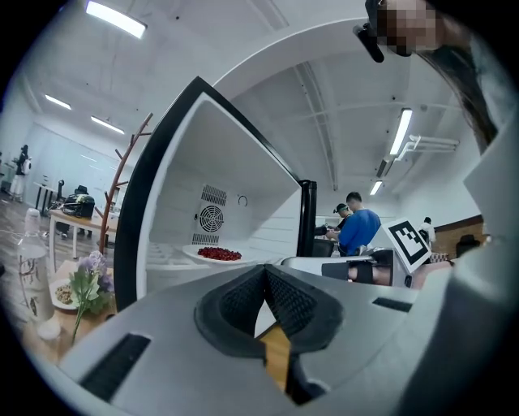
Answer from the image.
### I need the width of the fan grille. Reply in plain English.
Approximately 73 millimetres.

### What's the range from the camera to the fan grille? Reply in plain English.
I'd say 349 millimetres.

